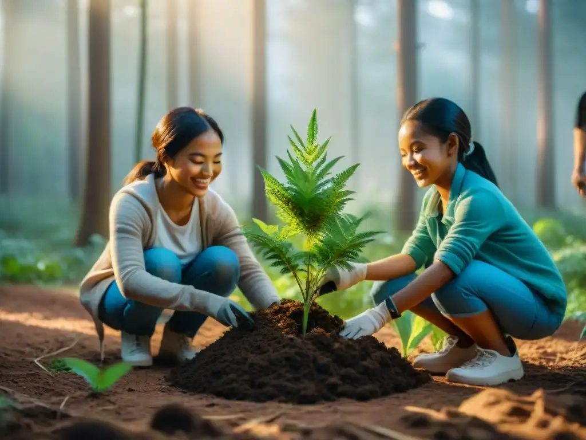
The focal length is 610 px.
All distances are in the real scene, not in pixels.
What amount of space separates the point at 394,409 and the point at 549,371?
122 cm

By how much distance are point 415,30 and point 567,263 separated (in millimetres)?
4174

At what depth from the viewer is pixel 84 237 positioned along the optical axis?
8422mm

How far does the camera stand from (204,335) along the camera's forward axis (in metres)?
4.35

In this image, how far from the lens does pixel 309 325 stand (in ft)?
8.84

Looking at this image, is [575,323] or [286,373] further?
[575,323]

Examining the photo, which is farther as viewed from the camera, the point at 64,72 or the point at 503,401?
the point at 64,72

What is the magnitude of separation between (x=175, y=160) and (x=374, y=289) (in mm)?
1202

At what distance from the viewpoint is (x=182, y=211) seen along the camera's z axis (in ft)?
10.4

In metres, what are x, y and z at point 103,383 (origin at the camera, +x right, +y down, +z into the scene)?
(-0.68, 0.59, 2.18)

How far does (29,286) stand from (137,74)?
1156 inches

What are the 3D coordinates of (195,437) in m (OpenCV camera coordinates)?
(-0.27, 0.60, 1.68)

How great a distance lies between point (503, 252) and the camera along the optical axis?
110 inches

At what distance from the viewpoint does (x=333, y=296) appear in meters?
4.91

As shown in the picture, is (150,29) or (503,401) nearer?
(503,401)

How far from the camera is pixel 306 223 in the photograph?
8.69 feet

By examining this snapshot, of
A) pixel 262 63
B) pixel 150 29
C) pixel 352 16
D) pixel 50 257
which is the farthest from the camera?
pixel 150 29

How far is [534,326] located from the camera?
277cm

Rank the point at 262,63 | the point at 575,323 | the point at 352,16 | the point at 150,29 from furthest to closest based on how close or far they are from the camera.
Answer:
the point at 150,29, the point at 352,16, the point at 262,63, the point at 575,323

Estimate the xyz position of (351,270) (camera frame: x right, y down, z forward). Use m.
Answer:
(0.27, 0.23, 2.80)

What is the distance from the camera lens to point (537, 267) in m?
2.78

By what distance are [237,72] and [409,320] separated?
37.4m

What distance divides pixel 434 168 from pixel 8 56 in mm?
20702
